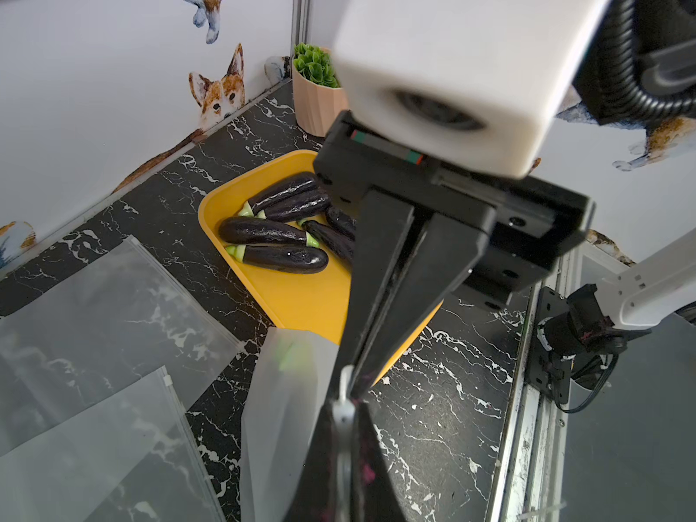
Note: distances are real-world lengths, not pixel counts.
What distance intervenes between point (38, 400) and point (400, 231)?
1.544 ft

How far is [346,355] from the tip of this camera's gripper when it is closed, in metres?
0.019

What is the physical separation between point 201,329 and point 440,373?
1.188ft

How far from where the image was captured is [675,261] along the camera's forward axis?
1.089 feet

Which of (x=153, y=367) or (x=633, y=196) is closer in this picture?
(x=153, y=367)

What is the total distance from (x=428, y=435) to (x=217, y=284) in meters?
0.370

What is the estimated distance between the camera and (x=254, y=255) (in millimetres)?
448

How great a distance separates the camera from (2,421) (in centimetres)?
31.8

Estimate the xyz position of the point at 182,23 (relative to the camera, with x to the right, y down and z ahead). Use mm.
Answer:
(-261, -349, 446)

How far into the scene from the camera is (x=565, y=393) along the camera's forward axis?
485mm

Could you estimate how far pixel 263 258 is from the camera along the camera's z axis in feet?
1.469

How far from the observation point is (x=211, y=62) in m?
0.532

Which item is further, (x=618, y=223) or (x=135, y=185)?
(x=618, y=223)

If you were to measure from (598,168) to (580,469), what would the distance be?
508 millimetres

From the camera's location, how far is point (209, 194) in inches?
16.85

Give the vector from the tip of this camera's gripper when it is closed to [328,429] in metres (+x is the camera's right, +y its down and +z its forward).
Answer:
(-0.004, -0.005, -0.015)

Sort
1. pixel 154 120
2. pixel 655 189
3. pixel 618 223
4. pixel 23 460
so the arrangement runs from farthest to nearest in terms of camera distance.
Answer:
pixel 618 223, pixel 655 189, pixel 154 120, pixel 23 460

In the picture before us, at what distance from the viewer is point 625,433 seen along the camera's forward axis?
1.590ft

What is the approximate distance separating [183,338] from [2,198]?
27.8 cm

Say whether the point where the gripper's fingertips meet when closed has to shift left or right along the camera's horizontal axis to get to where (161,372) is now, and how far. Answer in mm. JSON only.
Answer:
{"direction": "left", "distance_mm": 241}

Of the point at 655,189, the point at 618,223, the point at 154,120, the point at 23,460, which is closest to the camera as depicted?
the point at 23,460

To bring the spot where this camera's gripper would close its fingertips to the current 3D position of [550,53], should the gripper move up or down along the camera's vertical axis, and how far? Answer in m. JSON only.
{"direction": "up", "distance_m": 0.079}

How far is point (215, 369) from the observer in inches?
15.42

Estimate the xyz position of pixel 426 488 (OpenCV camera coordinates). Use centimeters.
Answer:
(10.1, 27.6, 38.6)

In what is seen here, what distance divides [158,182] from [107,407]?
33.4 cm

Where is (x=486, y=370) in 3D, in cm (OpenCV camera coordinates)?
(22.3, 16.7, 48.1)
